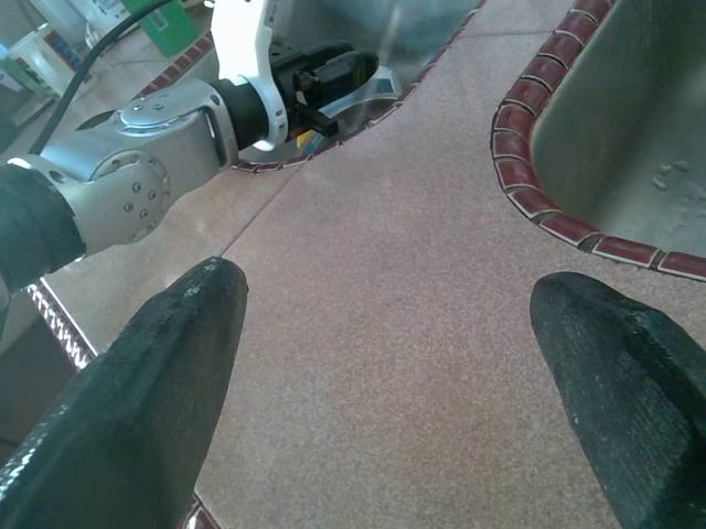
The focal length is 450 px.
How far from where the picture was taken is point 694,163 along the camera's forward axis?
0.329 meters

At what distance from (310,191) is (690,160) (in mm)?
293

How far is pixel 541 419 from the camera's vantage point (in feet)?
0.416

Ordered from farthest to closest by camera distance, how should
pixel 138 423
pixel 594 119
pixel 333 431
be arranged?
pixel 594 119 → pixel 333 431 → pixel 138 423

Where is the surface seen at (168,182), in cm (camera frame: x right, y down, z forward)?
(-10.4, -4.3, 24.9)

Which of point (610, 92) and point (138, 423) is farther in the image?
point (610, 92)

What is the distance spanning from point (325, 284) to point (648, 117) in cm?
30.2

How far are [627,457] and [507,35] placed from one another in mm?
255

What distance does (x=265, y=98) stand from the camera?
276 mm

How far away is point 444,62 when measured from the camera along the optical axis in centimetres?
27.0

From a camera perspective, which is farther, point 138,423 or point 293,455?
point 293,455

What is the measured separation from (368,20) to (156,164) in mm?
419

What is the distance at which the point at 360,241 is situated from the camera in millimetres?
204

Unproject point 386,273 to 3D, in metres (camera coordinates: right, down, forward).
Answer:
(0.014, 0.006, 0.186)

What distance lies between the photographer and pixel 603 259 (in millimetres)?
148

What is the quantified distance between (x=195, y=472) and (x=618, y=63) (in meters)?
0.317

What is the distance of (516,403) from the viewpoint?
0.434 feet

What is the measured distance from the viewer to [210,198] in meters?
0.293

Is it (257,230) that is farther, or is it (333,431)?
(257,230)

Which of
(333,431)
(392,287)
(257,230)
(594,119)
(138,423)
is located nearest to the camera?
(138,423)

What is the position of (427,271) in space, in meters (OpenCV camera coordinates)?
(0.030, 0.005, 0.177)

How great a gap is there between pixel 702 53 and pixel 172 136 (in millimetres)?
393

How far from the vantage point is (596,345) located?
75 millimetres
